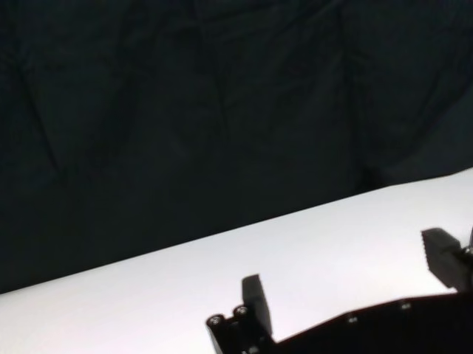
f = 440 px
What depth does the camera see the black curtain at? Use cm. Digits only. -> 53.0
